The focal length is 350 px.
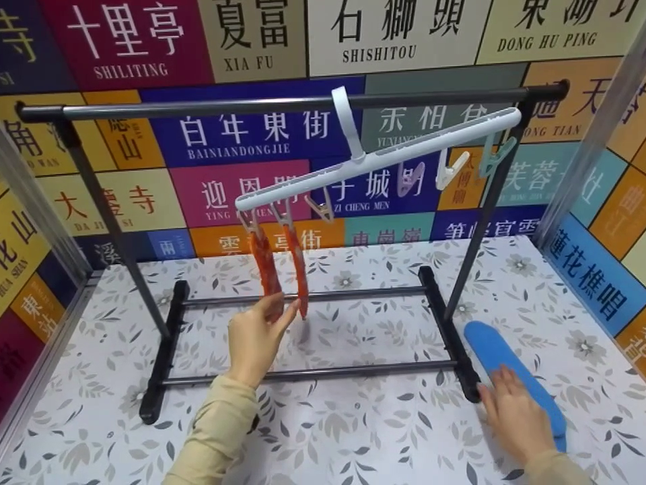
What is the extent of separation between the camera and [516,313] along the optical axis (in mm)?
789

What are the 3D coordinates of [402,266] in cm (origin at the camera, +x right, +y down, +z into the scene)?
(19.9, 6.0, 89.8)

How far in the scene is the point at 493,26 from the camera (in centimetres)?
64.4

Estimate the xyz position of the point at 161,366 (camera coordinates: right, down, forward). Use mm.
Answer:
(-314, 241, 670)

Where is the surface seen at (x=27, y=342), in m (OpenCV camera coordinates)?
(-0.662, 0.223, 0.759)

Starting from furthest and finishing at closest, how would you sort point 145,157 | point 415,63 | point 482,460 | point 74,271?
point 74,271, point 145,157, point 415,63, point 482,460

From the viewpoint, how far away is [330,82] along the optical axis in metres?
0.663

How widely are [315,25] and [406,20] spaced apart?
153 mm

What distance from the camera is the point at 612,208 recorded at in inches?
30.94

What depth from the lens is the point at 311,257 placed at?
922mm

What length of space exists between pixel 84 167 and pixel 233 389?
0.341m

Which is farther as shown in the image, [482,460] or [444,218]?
[444,218]

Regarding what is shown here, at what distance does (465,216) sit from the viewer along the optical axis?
0.942 meters

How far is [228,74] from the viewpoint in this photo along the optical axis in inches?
24.97

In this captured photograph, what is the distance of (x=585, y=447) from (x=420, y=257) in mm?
476

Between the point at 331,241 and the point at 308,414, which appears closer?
the point at 308,414

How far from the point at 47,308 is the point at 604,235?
4.206ft

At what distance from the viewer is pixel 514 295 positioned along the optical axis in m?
0.829

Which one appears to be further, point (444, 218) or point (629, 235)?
point (444, 218)

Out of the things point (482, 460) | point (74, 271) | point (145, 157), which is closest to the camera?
point (482, 460)

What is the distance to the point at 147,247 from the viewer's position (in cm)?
90.3

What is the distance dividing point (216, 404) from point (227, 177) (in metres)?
0.519

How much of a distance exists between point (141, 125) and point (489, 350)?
2.697ft
